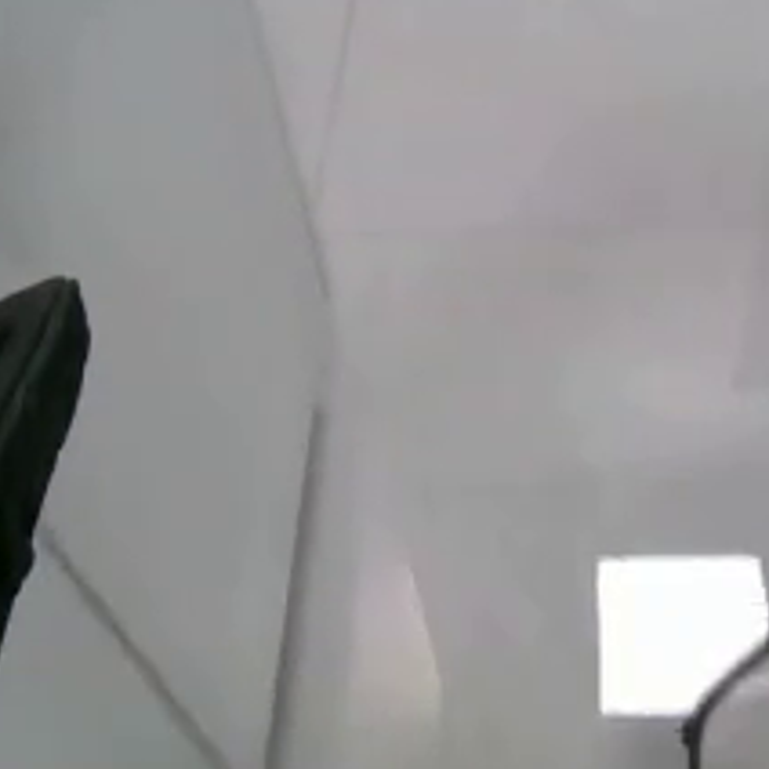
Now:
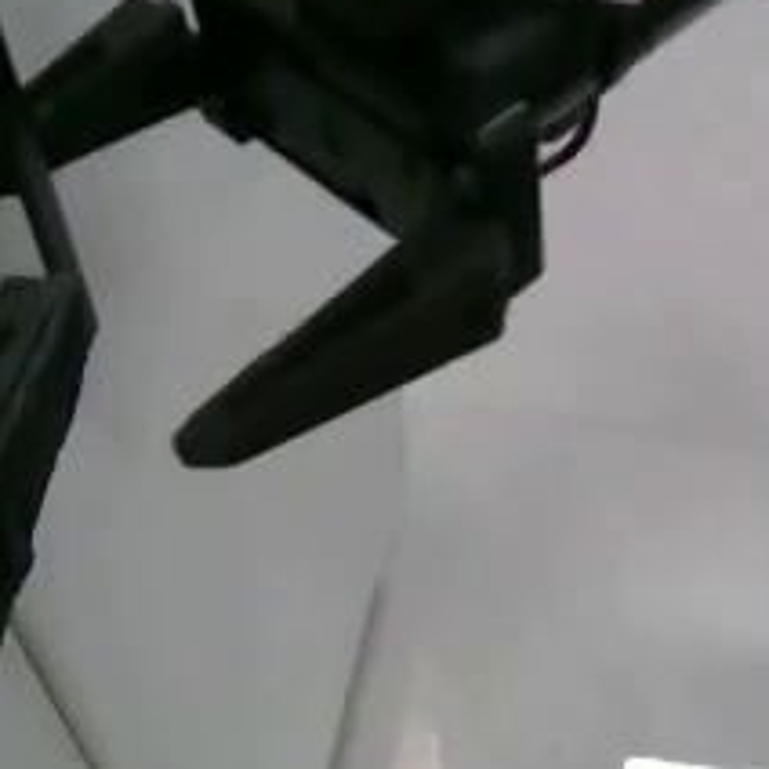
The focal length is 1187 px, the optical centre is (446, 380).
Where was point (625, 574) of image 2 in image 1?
[576, 389]
